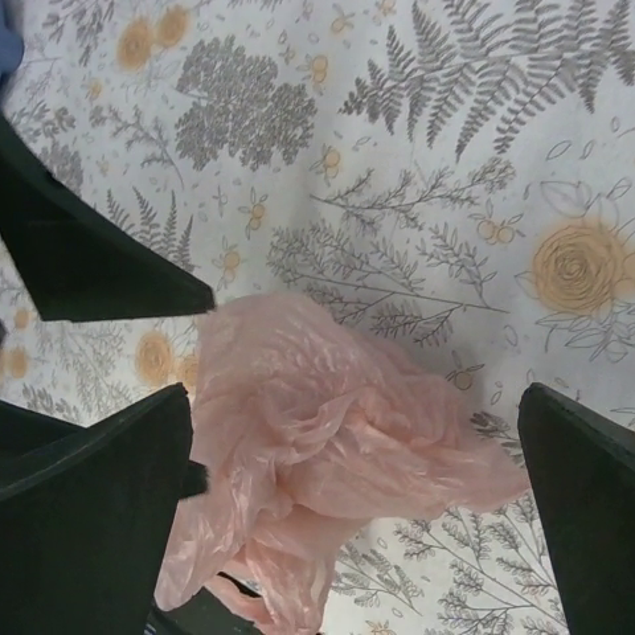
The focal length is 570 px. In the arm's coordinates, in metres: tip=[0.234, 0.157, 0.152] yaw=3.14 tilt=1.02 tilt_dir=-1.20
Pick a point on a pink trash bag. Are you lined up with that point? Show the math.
Pink trash bag: pixel (338, 443)
Going straight down, the gripper lands at: (519, 372)
Gap right in the image ≈ -0.052 m
Gap up in the image ≈ -0.026 m
Image right, in the arm's axes = (cos(yaw), sin(yaw)) = (cos(3.14), sin(3.14)) = (-1.000, 0.002)
Image up, in the arm's axes = (-sin(yaw), cos(yaw)) = (-0.002, -1.000)
Move = gap right · image right + gap up · image up = -0.052 · (-1.000, 0.002) + (-0.026) · (-0.002, -1.000) = (0.052, 0.026) m
New position = tip + move = (0.234, 0.157) + (0.052, 0.026) = (0.286, 0.183) m
Distance to move = √(0.052² + 0.026²) = 0.058 m
Lined up (within 0.02 m)? 0.058 ≥ 0.02, so no
